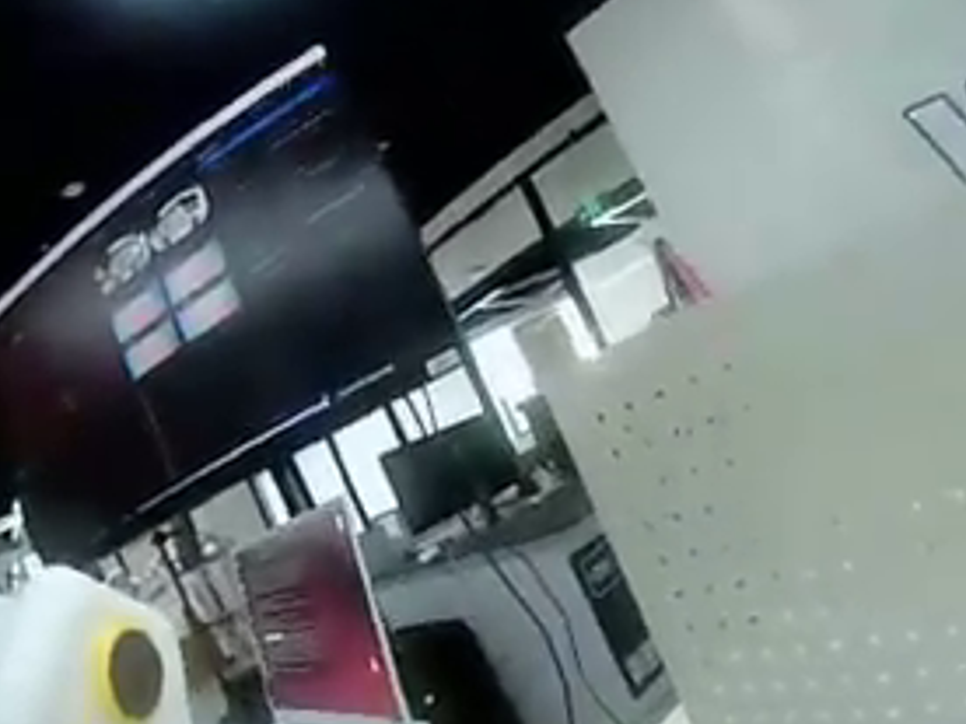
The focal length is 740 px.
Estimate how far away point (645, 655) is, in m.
2.572
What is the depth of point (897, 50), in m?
2.160
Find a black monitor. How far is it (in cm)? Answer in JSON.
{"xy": [456, 470], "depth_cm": 307.3}
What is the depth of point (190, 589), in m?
4.223
